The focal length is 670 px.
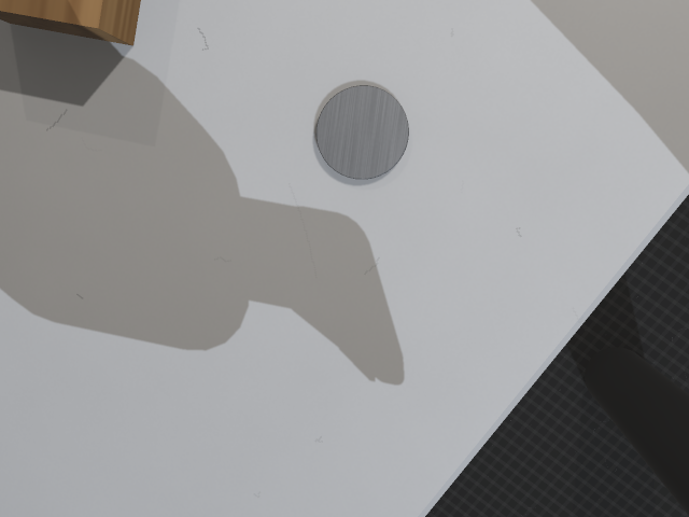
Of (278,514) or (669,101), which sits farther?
(278,514)

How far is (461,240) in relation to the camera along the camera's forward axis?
0.552 feet

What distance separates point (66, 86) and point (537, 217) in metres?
0.128

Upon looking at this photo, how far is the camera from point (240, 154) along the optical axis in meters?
0.173

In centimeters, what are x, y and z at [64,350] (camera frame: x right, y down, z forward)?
(-7.9, 2.6, 18.5)

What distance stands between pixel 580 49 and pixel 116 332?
5.47 inches

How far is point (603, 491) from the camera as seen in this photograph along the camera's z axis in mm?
1043

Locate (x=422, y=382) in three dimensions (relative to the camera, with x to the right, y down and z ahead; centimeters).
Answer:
(2.0, 3.2, 17.3)

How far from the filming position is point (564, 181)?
0.164 m

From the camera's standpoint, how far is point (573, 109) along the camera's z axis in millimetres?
162

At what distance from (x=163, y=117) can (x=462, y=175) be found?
7.9 centimetres

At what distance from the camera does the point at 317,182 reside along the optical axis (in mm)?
171

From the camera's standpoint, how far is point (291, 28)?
6.63 inches

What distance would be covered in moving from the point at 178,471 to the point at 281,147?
3.68 inches

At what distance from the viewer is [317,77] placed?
169mm
